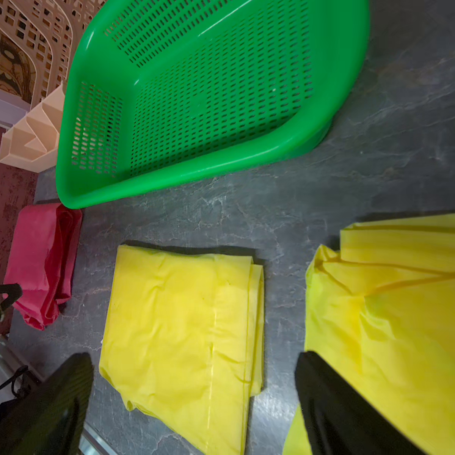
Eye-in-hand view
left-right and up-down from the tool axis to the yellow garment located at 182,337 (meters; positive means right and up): [-0.01, -0.15]
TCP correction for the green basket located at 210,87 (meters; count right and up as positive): [0.02, 0.09]
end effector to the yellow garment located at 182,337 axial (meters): 0.14
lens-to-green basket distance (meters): 0.33
